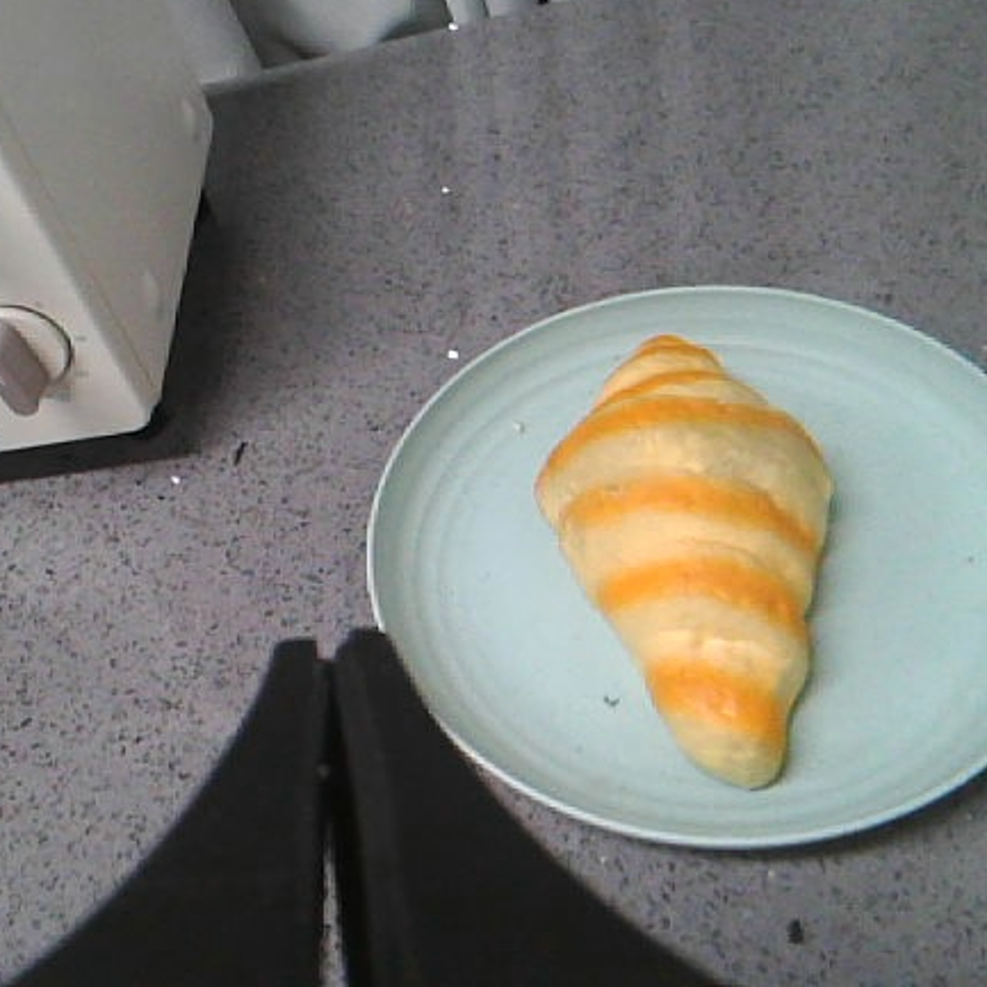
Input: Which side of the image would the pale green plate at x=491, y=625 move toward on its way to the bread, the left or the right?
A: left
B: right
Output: B
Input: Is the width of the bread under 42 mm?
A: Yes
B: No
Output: B
